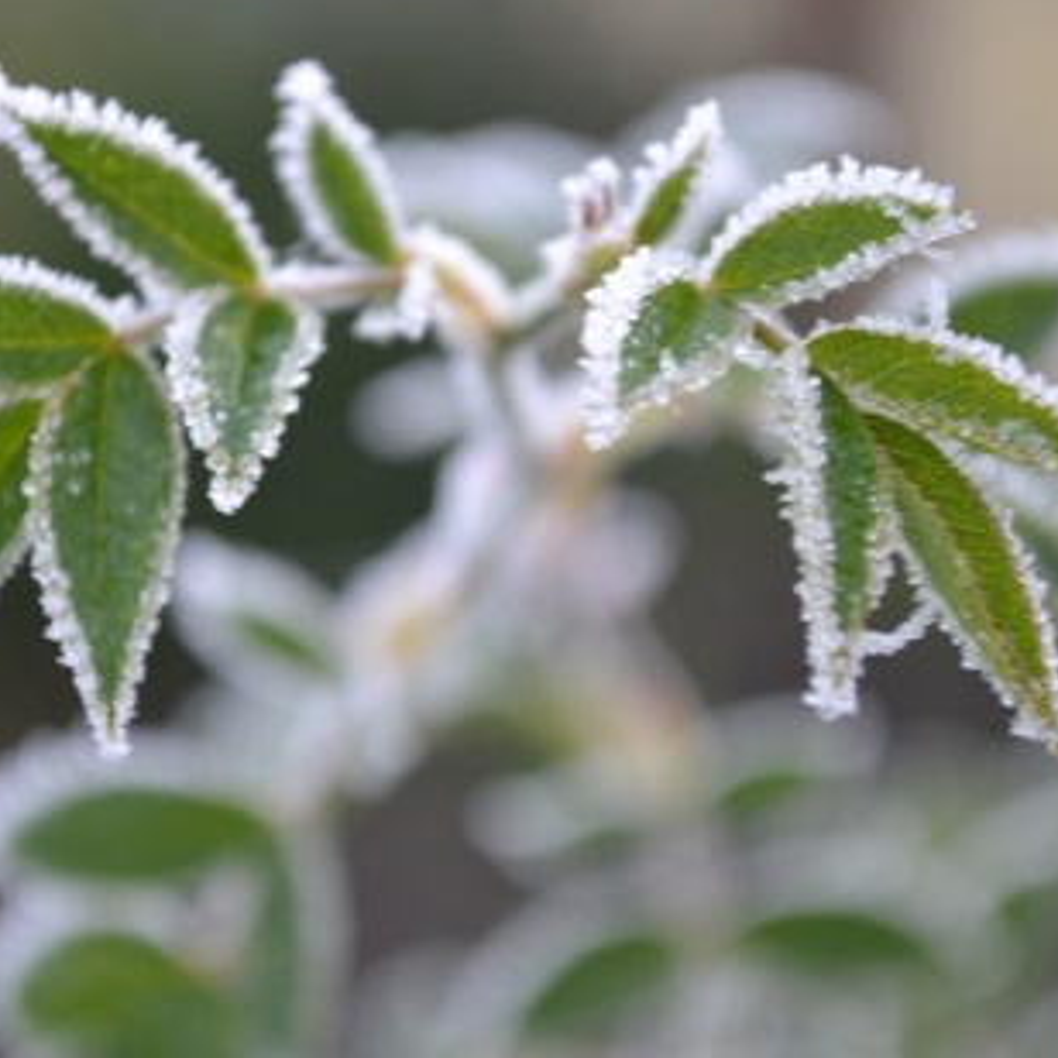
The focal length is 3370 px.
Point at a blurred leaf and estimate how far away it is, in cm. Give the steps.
Pixel: (139, 836)
Edges: (15, 839), (269, 833)
Apparent span = √((269 - 15)² + (839 - 833)²) = 254 px
Physical span ≈ 2.2 cm
Depth = focal length × physical span / apparent span = 3370 × 2.2 / 254 = 29.2 cm
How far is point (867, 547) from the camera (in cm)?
18.6
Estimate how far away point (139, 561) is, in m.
0.198
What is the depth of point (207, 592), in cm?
30.9
